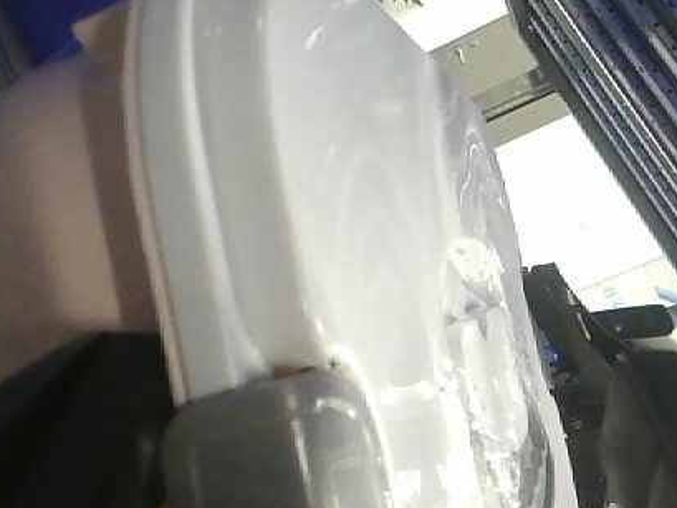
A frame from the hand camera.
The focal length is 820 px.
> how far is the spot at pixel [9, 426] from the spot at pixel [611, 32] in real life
~38 inches
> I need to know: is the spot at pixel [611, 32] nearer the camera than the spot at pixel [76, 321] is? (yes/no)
no
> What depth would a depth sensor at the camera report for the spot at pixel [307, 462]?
~4 inches
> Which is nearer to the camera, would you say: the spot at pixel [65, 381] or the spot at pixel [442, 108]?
the spot at pixel [65, 381]
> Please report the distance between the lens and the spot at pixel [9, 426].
~3 inches
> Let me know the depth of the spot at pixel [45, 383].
~4 inches
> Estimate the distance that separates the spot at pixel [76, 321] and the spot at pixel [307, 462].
~2 inches
